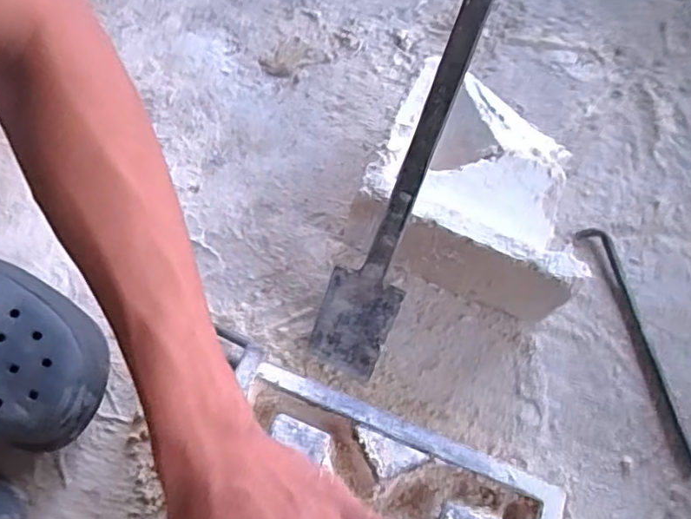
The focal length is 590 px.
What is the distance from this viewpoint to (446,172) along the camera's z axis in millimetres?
501

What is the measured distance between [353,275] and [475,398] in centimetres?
16.0

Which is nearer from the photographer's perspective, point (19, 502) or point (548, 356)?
point (19, 502)

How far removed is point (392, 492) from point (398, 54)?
1.574ft

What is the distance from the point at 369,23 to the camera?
0.681 meters

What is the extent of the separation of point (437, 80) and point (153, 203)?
23.0cm

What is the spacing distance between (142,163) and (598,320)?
1.446ft

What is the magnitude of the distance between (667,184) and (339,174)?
353 mm

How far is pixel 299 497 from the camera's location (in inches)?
12.67

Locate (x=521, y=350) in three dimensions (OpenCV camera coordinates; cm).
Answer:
(16.3, 8.4, 54.5)

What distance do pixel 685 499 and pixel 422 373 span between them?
0.245 m

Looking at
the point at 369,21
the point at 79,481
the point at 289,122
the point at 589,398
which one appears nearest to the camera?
the point at 79,481

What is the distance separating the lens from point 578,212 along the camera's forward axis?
1.993ft

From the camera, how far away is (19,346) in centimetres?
44.7

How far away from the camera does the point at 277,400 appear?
40.0 cm

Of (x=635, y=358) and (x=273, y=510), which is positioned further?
(x=635, y=358)

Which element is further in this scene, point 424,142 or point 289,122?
point 289,122

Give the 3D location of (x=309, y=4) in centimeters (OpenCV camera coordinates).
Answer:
(-4.2, -30.0, 68.2)

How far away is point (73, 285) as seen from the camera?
52.9cm

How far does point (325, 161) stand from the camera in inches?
23.46

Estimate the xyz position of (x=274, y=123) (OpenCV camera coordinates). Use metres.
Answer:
(-0.074, -0.142, 0.610)

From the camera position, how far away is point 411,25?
2.263 ft

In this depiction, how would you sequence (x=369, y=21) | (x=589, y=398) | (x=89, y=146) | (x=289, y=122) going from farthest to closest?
(x=369, y=21) → (x=289, y=122) → (x=589, y=398) → (x=89, y=146)
